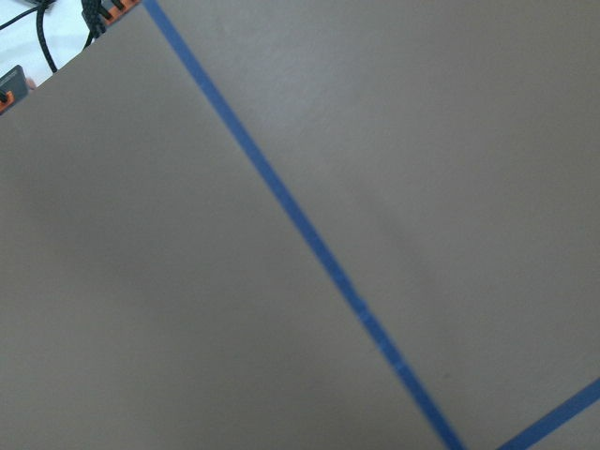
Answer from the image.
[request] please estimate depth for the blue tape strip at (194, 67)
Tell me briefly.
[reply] Looks like 0.325 m.
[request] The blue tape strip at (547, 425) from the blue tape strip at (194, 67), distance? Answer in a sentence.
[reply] My estimate is 0.342 m.
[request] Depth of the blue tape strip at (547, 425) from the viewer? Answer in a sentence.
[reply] Its depth is about 0.270 m.
